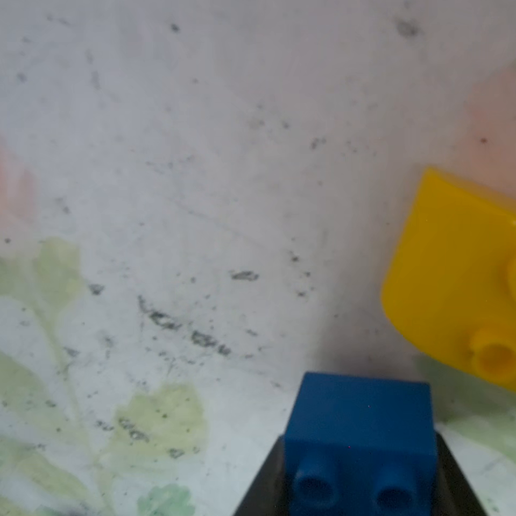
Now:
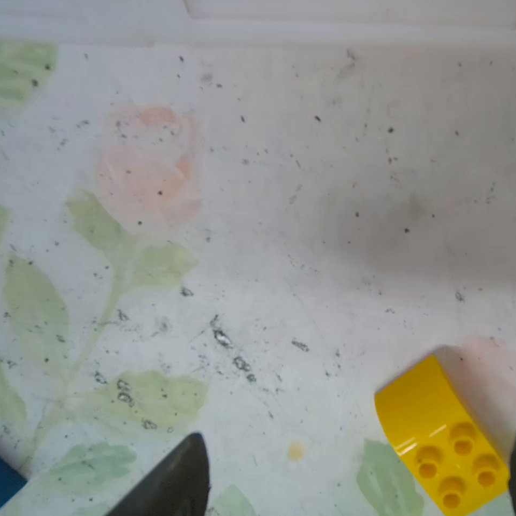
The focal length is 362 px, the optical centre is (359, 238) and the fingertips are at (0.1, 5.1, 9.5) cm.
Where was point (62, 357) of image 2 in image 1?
[65, 421]
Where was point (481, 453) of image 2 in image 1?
out of view
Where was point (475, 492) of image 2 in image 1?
out of view
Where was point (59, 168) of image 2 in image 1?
out of view
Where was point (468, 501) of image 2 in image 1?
out of view
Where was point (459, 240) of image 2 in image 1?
out of view
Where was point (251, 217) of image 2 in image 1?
[79, 146]
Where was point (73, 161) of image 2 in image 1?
out of view
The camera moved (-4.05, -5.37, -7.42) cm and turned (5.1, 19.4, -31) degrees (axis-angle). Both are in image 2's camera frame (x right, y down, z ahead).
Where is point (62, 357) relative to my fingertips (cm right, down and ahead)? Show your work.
Match in image 1: (65, 421)
Lens distortion: small
Corrected for the turn = (65, 421) rotated by (-5.1, -19.4, 31) degrees = (-368, 241)
Parallax in x = -368 - 62 = -430 px
Pixels from centre = -368 - 359 = -727 px
Depth = (focal length * move right - pixels from centre * move ahead) / parallax = (362 * (-4.05) - (-727) * (-7.42)) / (-430) = (-1466.1 - 5394.34) / (-430) = -6860.44 / (-430) = 16.0 cm
Right of the camera ~ -13.2 cm
Down from the camera ~ 4.9 cm
Offset = (right, down, depth) - fingertips = (-13.2, 4.9, 16.0) - (0.1, 5.1, 9.5) = (-13.3, -0.2, 6.5) cm
If I closed now, would that point be between the fingertips? no
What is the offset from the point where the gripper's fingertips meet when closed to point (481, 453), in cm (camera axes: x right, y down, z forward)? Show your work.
Match in image 1: out of view, so can't triangulate
Depth ~ 14.5 cm
Right of the camera ~ 4.9 cm
Down from the camera ~ 8.0 cm
Offset = (right, down, depth) - fingertips = (4.9, 8.0, 14.5) - (0.1, 5.1, 9.5) = (4.8, 2.9, 5.0) cm
If I closed now, would that point be between the fingertips? no
